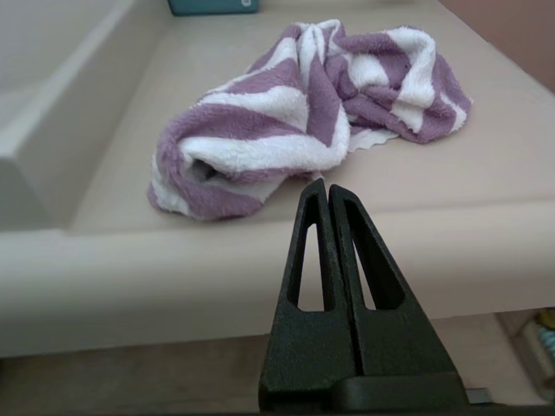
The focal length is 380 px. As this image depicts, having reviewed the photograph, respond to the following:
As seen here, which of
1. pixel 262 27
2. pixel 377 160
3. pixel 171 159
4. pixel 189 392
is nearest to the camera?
pixel 171 159

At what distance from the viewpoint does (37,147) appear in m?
0.21

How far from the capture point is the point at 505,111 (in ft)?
0.98

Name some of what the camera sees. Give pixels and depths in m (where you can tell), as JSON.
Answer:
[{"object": "towel", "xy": [307, 115], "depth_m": 0.256}, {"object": "solid black base block", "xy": [360, 371]}, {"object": "tabletop", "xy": [512, 156], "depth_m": 0.256}]

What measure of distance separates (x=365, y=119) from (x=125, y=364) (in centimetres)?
92.3

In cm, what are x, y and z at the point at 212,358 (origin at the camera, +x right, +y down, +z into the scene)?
(-15.9, 37.4, 94.1)

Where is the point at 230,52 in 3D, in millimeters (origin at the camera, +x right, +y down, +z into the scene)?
(-49, -163, 397)

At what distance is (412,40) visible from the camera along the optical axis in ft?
0.85

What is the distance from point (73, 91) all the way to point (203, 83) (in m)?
0.13

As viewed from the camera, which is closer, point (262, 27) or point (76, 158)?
point (76, 158)

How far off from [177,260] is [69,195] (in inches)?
3.25

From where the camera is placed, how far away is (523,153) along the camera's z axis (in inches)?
10.12

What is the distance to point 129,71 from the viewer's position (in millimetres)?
333

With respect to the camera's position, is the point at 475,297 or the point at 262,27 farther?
the point at 262,27

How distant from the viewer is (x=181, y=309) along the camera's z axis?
219 mm

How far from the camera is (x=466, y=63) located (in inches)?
14.25

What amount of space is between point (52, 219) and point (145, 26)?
24.7 cm

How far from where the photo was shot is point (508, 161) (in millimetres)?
252
